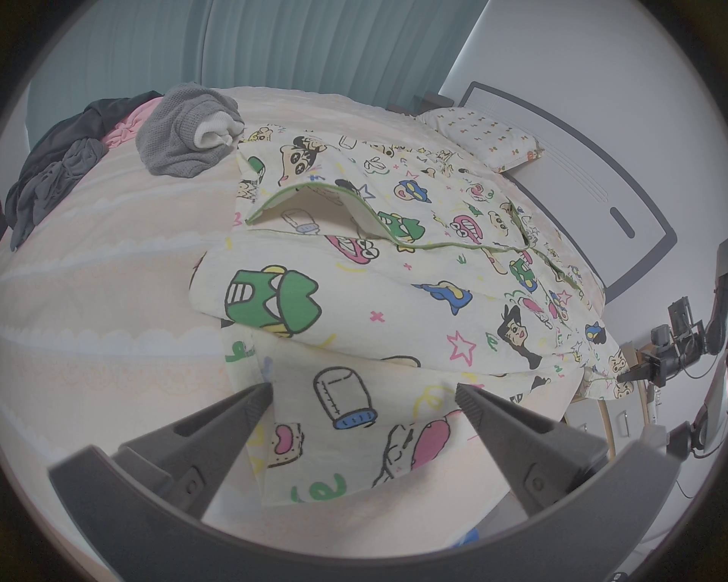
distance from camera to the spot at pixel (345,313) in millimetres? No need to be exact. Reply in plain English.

94 mm.

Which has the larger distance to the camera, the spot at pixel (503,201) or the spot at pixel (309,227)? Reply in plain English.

The spot at pixel (503,201) is the more distant one.

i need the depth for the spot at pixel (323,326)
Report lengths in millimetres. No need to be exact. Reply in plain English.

Roughly 88 mm from the viewpoint.

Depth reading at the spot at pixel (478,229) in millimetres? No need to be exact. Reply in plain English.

It's roughly 234 mm from the lens.

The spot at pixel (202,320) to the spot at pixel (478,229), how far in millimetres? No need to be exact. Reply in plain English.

I'd say 301 mm.

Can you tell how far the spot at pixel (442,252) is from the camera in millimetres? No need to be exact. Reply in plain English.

It's about 172 mm away.

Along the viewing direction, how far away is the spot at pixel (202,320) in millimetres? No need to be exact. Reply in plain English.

Close to 87 mm.

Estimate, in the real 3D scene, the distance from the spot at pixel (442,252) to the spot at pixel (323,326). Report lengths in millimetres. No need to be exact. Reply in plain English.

Straight line: 134 mm.

